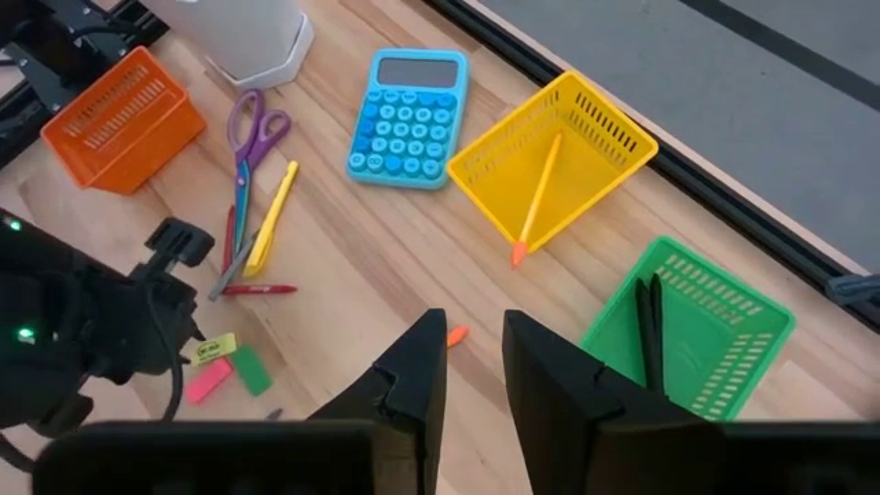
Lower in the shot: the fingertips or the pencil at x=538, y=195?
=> the fingertips
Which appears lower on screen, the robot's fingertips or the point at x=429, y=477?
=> the point at x=429, y=477
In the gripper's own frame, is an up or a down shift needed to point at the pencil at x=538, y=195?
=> down
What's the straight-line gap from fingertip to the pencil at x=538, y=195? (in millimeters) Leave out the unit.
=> 314
